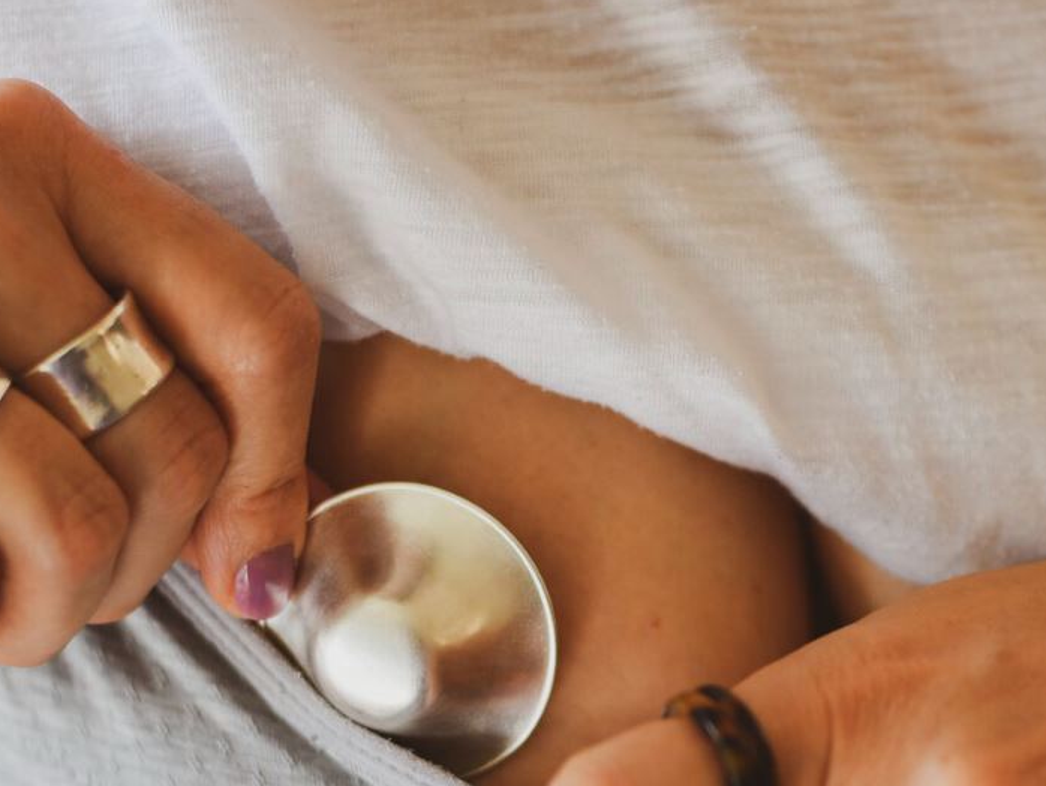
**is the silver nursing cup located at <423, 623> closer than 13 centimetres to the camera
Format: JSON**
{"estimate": false}

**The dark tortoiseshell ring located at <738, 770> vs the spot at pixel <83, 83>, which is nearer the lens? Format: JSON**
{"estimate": "dark tortoiseshell ring located at <738, 770>"}

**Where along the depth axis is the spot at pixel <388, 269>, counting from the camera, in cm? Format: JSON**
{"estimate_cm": 26.7}

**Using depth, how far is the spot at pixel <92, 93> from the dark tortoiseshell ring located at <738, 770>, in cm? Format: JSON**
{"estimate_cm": 13.0}

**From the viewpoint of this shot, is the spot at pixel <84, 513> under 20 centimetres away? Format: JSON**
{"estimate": false}

